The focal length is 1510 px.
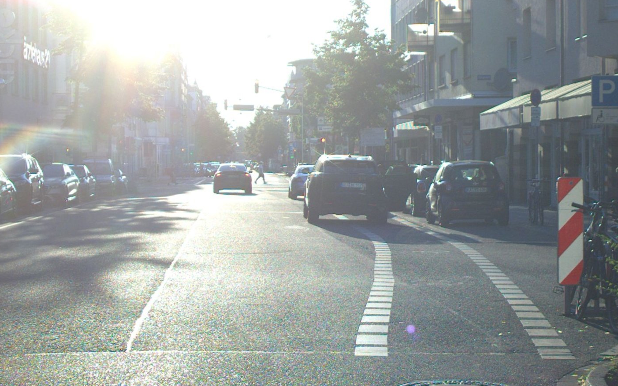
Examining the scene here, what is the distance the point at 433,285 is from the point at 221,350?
287 inches

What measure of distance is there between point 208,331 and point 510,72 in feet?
163

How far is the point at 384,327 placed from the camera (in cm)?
1340

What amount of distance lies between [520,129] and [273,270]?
116ft

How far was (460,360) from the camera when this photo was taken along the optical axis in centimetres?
1147

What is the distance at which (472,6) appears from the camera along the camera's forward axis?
203ft

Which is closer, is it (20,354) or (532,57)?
(20,354)

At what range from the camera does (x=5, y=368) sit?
36.0 feet

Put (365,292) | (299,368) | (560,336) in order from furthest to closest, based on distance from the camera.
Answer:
(365,292)
(560,336)
(299,368)

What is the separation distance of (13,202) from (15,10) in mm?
25587

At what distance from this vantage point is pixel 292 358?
11318 millimetres

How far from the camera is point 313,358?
11.3 m

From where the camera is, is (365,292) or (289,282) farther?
(289,282)

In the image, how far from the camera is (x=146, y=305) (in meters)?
15.0

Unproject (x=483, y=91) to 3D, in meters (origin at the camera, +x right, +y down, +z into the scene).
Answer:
(7.21, -4.16, 62.33)

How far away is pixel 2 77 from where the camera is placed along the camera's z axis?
62.3 metres

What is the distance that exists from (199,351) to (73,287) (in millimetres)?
6201

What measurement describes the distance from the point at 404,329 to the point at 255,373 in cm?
299

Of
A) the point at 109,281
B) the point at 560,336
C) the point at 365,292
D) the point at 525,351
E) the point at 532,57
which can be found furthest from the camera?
the point at 532,57

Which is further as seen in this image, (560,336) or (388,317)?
(388,317)

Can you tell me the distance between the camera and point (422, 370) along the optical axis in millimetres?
10815

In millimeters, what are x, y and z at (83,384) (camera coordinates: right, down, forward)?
(-1493, 1256, 10008)

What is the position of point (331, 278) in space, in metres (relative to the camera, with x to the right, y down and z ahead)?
(0.29, 1.09, 19.47)
